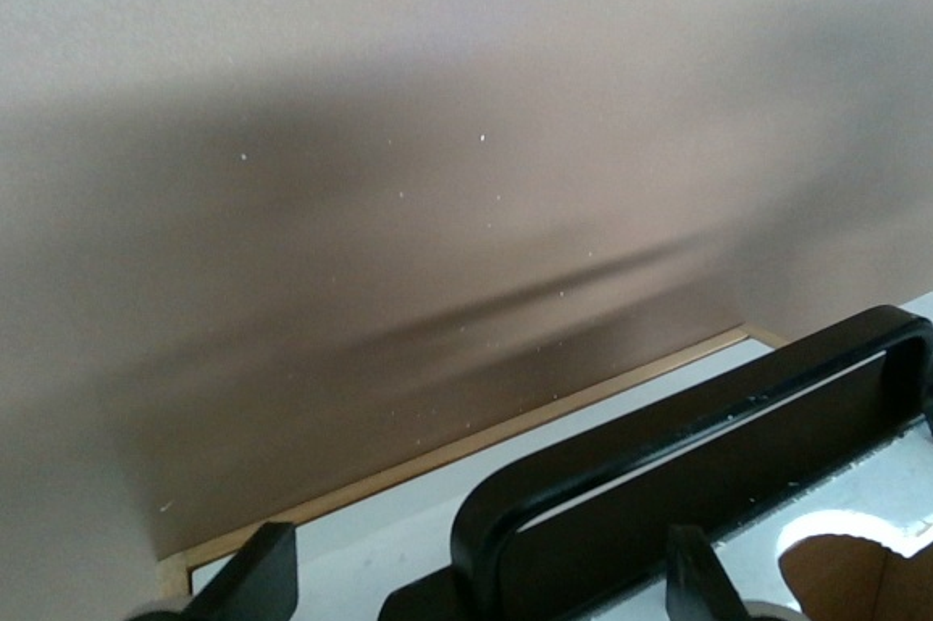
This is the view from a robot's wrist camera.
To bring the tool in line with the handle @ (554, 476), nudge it right.
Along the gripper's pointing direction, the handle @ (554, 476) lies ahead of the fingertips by 0.4 in.
